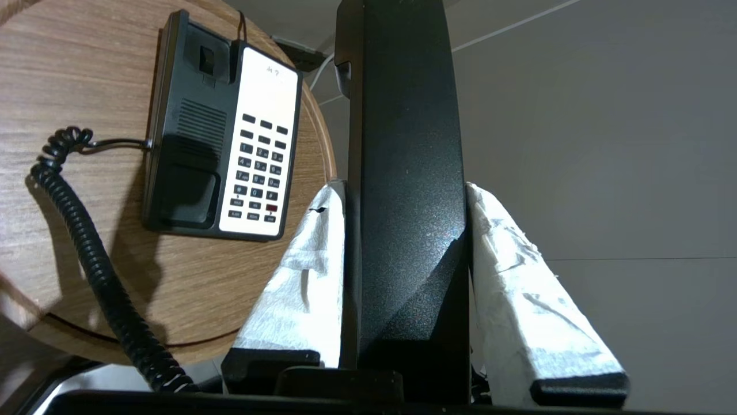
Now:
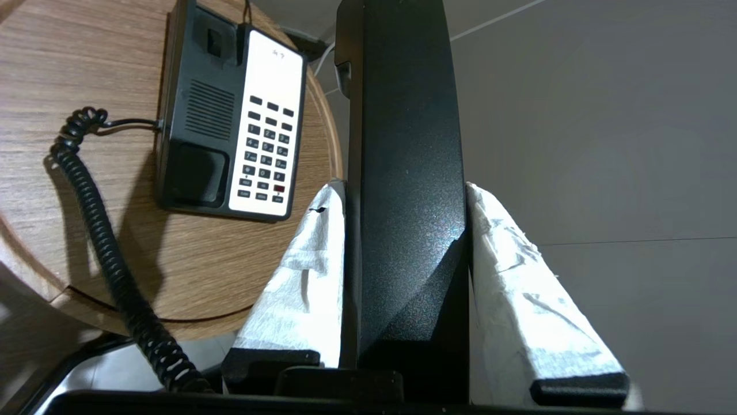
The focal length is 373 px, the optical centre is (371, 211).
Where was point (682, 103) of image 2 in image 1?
[681, 121]
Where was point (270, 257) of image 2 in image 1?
[262, 277]
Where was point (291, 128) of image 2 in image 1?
[285, 146]
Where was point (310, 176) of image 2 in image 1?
[304, 192]
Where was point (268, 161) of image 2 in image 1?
[261, 180]
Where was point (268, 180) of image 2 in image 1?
[260, 199]
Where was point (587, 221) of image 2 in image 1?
[586, 237]
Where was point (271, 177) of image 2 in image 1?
[263, 197]
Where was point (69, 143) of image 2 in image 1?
[51, 163]
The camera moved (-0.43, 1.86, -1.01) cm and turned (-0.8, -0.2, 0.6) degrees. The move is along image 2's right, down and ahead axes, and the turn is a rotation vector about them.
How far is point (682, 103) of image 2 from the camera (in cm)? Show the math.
Match in image 1: (681, 121)
Lens distortion: small
Without the rotation = (681, 121) rotated by (0.8, 0.2, -0.6) degrees = (683, 112)
Disparity in y = 112 - 103 = 9 px, too small to triangulate
Estimated depth ≈ 62.4 cm
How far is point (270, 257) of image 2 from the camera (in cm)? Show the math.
Match in image 1: (262, 277)
Lens distortion: small
Without the rotation = (262, 277) rotated by (0.8, 0.2, -0.6) degrees = (264, 273)
Disparity in y = 273 - 257 = 16 px
Pixels from centre = 273 - 211 = 62 px
Depth = (focal length · move down - pixels from centre · move ahead) / disparity = (373 · 1.86 - 62 · (-1.01)) / 16 = (693.78 - (-62.62)) / 16 = 756.4 / 16 = 47.3 cm
